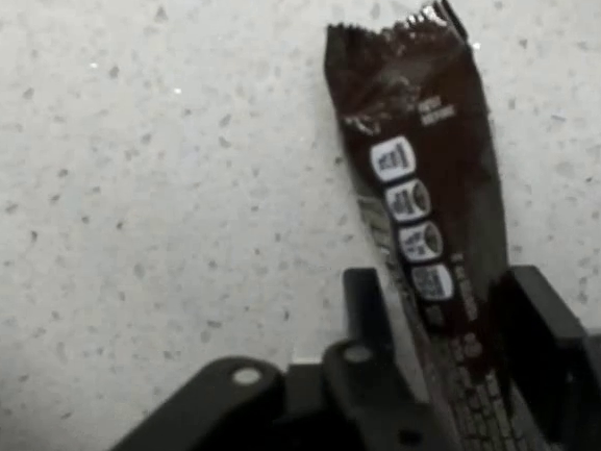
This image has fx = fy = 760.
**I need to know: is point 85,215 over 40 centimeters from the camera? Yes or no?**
no

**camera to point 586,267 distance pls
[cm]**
17.3 centimeters

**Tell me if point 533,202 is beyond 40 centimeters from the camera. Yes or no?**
no

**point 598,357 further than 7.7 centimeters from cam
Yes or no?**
yes

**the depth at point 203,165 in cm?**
17.9 centimeters

